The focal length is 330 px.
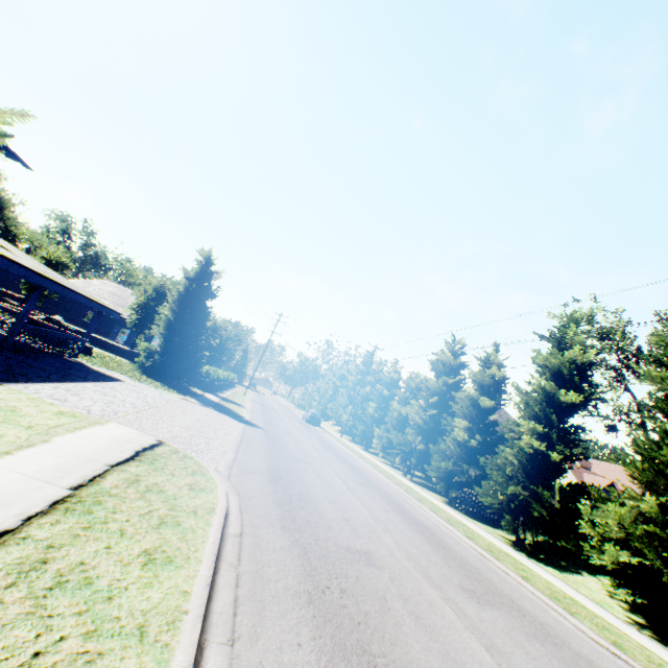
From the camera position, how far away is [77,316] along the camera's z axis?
4484 cm

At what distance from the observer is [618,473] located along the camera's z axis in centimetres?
5669

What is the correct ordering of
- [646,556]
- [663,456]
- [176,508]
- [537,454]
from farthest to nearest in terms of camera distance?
[537,454] → [663,456] → [646,556] → [176,508]

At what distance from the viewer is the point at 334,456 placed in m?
20.5

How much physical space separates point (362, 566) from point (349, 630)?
2225 mm

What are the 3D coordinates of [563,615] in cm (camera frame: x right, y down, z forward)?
(569, 699, 830)

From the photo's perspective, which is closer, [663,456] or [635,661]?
[635,661]

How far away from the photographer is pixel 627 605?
437 inches

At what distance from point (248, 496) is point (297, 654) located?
428 centimetres

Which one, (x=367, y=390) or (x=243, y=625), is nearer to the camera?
(x=243, y=625)

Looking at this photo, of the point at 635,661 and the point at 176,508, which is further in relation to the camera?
the point at 635,661

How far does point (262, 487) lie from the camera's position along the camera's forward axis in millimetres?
8477

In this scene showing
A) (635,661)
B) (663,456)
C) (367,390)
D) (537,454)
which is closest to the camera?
(635,661)

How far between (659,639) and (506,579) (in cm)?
478

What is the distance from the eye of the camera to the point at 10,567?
2.98 m

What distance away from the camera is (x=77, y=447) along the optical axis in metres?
6.10

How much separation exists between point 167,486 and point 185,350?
1885 centimetres

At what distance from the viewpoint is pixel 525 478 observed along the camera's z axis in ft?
53.2

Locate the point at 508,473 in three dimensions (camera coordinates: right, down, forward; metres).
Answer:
(9.01, 7.18, 17.22)

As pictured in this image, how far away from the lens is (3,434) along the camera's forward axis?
18.6 ft

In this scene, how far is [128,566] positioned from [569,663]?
7.47 metres

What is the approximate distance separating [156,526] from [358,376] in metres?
43.8

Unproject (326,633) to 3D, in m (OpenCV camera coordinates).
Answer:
(-0.09, 3.60, 4.02)
